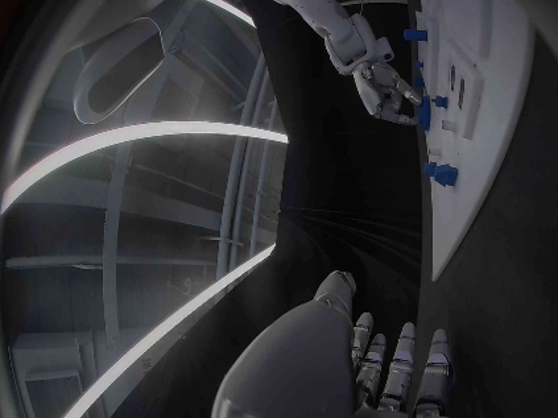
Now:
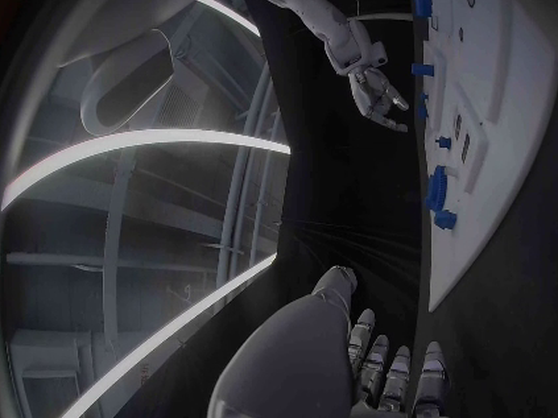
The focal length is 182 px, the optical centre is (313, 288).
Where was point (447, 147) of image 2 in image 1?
[444, 105]
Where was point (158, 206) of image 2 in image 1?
[156, 201]
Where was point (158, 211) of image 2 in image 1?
[157, 206]
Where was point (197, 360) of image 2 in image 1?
[196, 351]
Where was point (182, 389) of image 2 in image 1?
[182, 381]
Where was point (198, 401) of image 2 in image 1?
[198, 392]
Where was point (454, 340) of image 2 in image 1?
[462, 303]
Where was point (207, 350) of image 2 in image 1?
[207, 341]
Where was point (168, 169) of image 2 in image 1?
[165, 163]
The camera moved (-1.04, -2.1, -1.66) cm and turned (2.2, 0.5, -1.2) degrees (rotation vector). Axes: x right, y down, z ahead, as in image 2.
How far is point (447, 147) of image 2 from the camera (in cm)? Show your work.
Match in image 1: (444, 105)
Lens distortion: too large to triangulate
Depth ≈ 15.6 cm
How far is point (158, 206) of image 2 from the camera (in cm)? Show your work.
Match in image 1: (156, 201)
Lens distortion: too large to triangulate
Depth ≈ 146.1 cm
